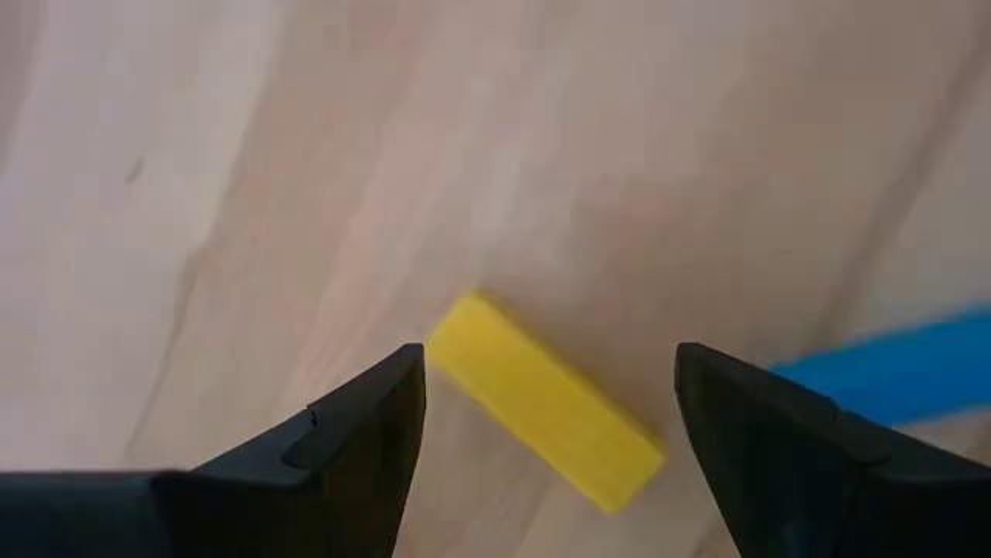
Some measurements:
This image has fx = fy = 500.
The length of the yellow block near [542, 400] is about 72mm.
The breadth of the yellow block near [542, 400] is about 25mm.
